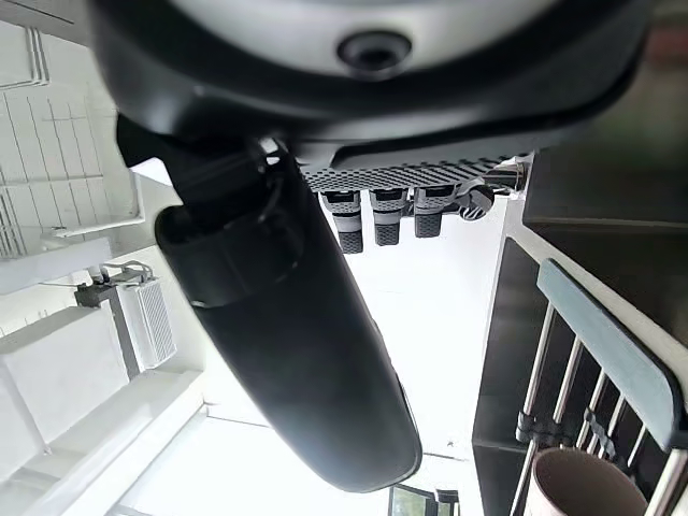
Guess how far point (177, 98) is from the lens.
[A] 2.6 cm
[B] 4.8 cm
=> [B]
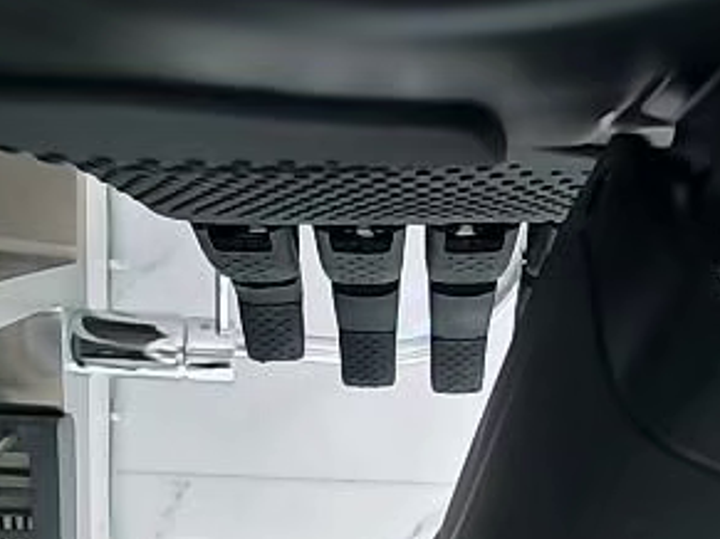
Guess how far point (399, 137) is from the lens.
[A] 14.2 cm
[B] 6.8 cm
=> [B]
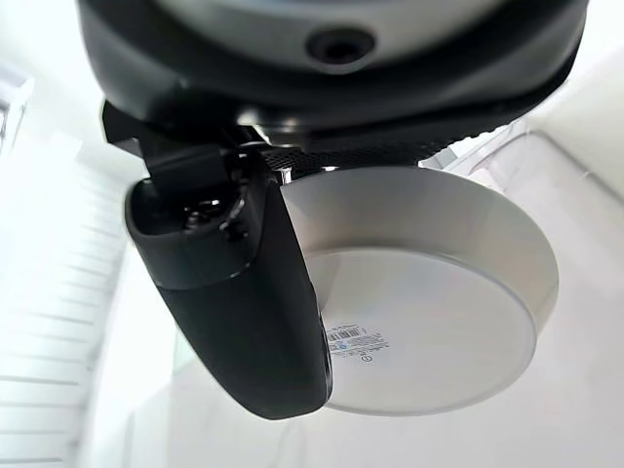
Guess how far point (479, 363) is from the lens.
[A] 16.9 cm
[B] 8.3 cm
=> [A]
